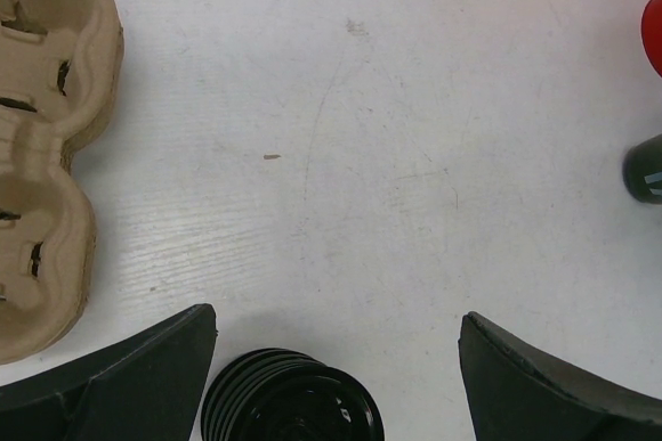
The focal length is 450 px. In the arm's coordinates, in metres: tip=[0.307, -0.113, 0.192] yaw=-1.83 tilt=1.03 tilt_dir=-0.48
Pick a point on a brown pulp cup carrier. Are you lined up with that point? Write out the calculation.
Brown pulp cup carrier: at (54, 39)
Where the gripper would land if lowered vertically: (256, 315)
Error right in the image ≈ -0.128 m
Error up in the image ≈ 0.159 m
Image right, in the arm's axes = (cos(yaw), sin(yaw)) = (cos(-1.83), sin(-1.83)) = (-0.256, -0.967)
Image up, in the arm's axes = (-sin(yaw), cos(yaw)) = (0.967, -0.256)
Move = error right × image right + error up × image up = -0.128 × (-0.256, -0.967) + 0.159 × (0.967, -0.256) = (0.187, 0.083) m
Target = tip + move = (0.307, -0.113) + (0.187, 0.083) = (0.494, -0.030) m
Length of the move = √(0.187² + 0.083²) = 0.205 m
Lined up (within 0.02 m)? 0.205 ≥ 0.02, so no
